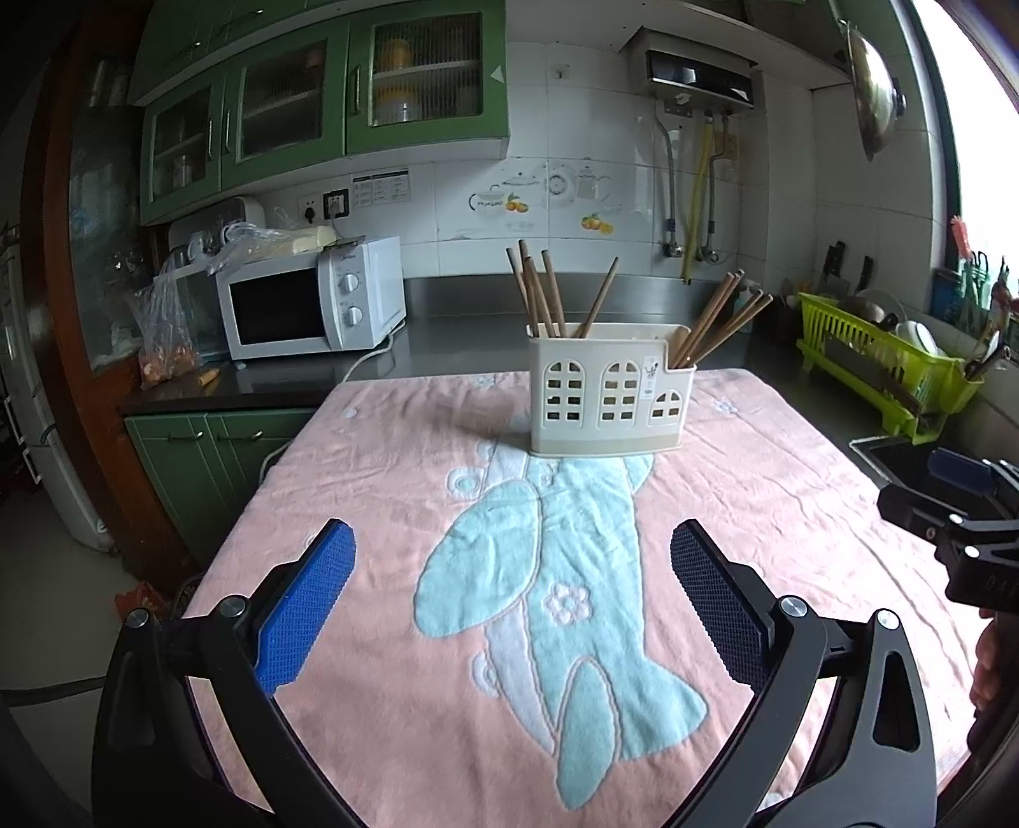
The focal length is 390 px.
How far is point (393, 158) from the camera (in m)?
0.831
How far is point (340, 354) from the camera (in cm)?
87.5
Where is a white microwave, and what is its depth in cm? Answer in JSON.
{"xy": [337, 297], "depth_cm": 78.8}
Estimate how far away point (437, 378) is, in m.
0.686
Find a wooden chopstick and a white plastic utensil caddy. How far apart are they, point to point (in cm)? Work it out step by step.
Wooden chopstick: pixel (606, 283), depth ≈ 43.8 cm
White plastic utensil caddy: pixel (606, 395), depth ≈ 42.7 cm
Offset in the image plane ≈ 13.4 cm
Depth offset = 43.8 − 42.7 = 1.1 cm
Straight-line distance = √(offset in the image plane² + depth offset²) = √(13.4² + 1.1²) = 13.4 cm
